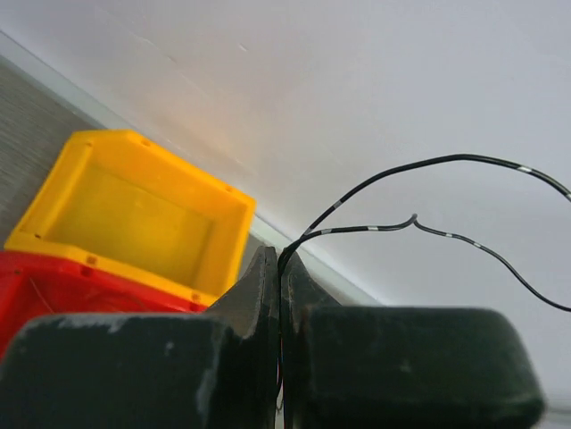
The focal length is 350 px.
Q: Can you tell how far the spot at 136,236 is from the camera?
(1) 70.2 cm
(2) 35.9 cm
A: 2
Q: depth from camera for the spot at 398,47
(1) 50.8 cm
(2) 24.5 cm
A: 2
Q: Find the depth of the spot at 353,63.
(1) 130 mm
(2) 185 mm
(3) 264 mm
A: 3
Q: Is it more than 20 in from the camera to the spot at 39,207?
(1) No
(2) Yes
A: 1
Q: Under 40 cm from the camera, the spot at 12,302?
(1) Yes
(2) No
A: 1
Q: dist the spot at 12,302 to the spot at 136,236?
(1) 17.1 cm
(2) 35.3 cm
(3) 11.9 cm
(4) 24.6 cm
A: 3
